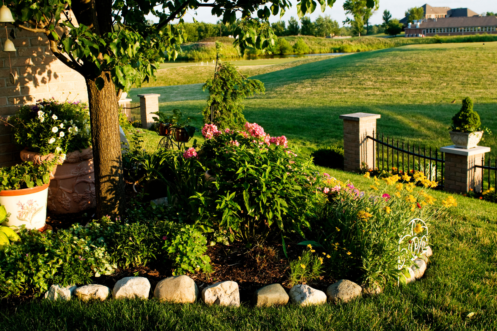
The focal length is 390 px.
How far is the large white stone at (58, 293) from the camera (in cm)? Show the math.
Opposite edges: (44, 297), (76, 286)
Physical span ≈ 26.9 cm
Span in the image = sqrt((76 - 44)^2 + (297 - 286)^2) = 34 px
Distance from the camera = focal length * physical span / span in the image = 390 * 26.9 / 34 = 308.6 cm
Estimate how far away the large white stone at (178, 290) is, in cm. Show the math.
Opposite edges: (153, 291), (198, 291)
Physical span ≈ 35.4 cm
Span in the image = 198 - 153 = 45 px
Distance from the camera = focal length * physical span / span in the image = 390 * 35.4 / 45 = 306.8 cm
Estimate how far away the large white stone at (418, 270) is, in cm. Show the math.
Opposite edges: (418, 258), (418, 278)
Physical span ≈ 19.1 cm
Span in the image = 278 - 258 = 20 px
Distance from the camera = focal length * physical span / span in the image = 390 * 19.1 / 20 = 372.5 cm
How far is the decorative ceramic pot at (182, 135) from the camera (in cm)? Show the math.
Opposite edges: (182, 128), (182, 142)
Physical span ≈ 20.6 cm
Span in the image = 142 - 128 = 14 px
Distance from the camera = focal length * physical span / span in the image = 390 * 20.6 / 14 = 573.9 cm
